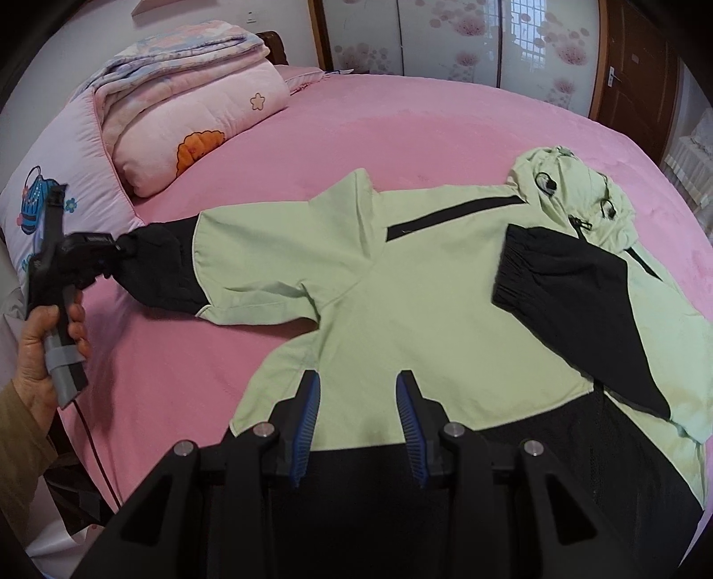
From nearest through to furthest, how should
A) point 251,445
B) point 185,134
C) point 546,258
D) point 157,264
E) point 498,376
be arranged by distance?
1. point 251,445
2. point 498,376
3. point 546,258
4. point 157,264
5. point 185,134

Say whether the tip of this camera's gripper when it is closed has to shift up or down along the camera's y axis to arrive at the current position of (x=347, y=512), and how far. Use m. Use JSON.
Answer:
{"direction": "down", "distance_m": 0.101}

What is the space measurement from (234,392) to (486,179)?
17.11 inches

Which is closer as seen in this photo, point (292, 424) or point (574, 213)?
point (292, 424)

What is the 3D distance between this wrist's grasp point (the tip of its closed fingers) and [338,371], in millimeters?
76

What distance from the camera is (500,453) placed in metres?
0.068

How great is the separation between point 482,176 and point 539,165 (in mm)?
109

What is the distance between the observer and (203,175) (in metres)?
0.491

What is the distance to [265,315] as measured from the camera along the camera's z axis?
0.233 m

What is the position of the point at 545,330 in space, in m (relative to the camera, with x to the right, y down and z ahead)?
(0.169, 0.021, 0.202)

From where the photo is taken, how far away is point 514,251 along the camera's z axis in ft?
0.813

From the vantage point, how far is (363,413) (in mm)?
185

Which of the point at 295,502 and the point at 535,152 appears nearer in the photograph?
the point at 295,502

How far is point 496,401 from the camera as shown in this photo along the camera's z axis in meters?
0.175

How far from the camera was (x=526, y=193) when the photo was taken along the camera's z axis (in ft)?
0.987

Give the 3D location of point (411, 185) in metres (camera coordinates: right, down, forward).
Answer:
(0.077, -0.175, 0.358)

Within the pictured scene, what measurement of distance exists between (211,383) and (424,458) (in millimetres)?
212

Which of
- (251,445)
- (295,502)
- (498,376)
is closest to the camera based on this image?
(251,445)

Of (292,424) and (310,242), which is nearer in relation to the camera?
(292,424)

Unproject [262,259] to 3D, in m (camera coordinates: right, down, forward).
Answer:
(-0.105, -0.052, 0.286)

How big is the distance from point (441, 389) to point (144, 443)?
28.4 cm

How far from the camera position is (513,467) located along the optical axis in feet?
0.202

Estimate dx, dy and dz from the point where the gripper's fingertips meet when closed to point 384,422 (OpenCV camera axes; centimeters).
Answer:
(1.8, 4.5, 5.0)

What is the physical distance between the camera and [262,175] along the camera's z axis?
0.433 m

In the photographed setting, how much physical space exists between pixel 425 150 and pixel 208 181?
437 mm

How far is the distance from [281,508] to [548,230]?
38.0 cm

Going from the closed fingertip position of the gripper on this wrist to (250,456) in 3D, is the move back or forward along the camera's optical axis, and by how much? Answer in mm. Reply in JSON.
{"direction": "back", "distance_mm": 65}
